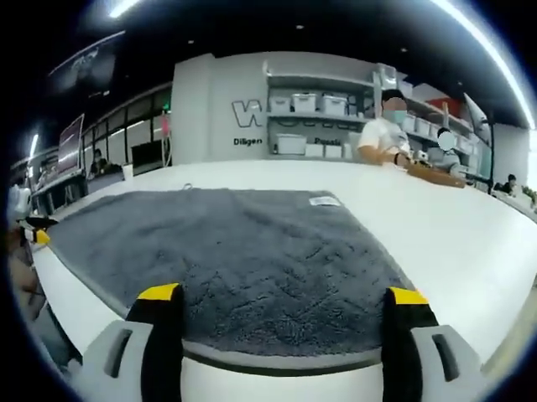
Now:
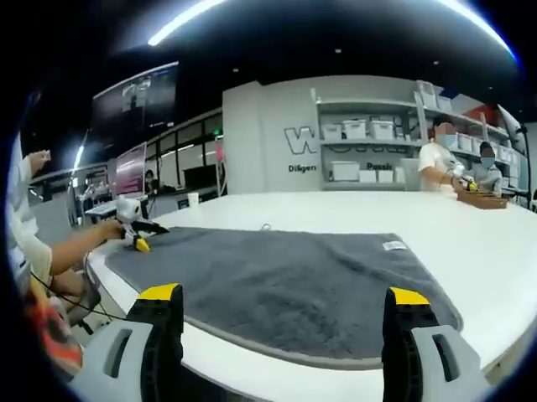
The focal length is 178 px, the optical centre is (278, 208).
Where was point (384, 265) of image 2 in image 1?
[302, 219]
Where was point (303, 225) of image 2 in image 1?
[224, 185]
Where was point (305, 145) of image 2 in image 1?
[252, 118]
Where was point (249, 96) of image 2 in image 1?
[201, 69]
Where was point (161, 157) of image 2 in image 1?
[111, 136]
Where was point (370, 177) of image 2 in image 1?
[316, 152]
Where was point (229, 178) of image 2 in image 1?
[174, 153]
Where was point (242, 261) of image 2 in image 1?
[142, 217]
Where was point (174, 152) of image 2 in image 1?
[124, 129]
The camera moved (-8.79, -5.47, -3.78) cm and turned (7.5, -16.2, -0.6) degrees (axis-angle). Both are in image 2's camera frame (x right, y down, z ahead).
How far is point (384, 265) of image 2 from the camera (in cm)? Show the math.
Match in image 1: (302, 219)
Lens distortion: too large to triangulate
Depth ≈ 26.1 cm
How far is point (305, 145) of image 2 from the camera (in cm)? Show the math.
Match in image 1: (252, 118)
Lens distortion: too large to triangulate
Depth ≈ 278.2 cm
